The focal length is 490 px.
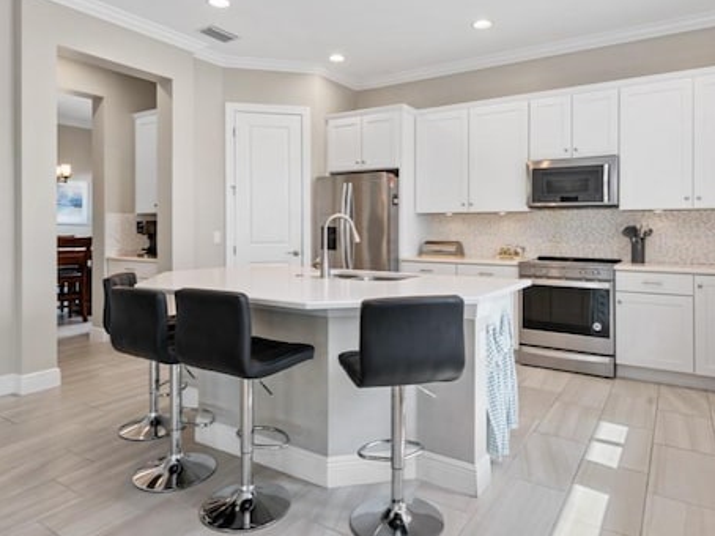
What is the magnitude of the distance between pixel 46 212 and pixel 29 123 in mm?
648

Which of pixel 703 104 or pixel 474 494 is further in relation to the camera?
pixel 703 104

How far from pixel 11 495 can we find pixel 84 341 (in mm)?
3376

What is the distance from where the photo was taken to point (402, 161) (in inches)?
193

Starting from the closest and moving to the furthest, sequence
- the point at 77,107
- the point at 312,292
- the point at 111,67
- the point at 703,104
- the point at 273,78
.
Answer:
the point at 312,292 < the point at 703,104 < the point at 111,67 < the point at 273,78 < the point at 77,107

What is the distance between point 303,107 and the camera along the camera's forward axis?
5.17 meters

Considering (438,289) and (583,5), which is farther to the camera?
(583,5)

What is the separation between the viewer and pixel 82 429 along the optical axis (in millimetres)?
3079

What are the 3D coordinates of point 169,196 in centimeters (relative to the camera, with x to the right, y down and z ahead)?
(-177, -69, 466)

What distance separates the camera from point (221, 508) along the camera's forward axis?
218 cm

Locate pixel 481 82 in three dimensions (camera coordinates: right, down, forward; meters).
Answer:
(1.29, -1.94, 4.94)

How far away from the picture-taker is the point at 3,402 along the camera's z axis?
354cm

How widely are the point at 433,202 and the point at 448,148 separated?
56 centimetres

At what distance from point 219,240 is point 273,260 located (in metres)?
0.58

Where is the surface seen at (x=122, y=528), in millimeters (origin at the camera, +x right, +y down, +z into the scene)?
(-942, 1040, 2093)

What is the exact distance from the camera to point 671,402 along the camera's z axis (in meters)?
3.40

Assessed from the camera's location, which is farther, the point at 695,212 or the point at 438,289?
the point at 695,212

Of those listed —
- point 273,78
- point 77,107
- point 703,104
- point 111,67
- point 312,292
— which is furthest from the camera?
point 77,107

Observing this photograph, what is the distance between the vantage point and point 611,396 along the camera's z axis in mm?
3547

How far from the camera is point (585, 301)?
4.00 meters

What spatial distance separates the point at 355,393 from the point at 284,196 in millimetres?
3205

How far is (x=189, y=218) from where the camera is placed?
188 inches

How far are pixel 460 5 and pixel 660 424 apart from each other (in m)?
3.27
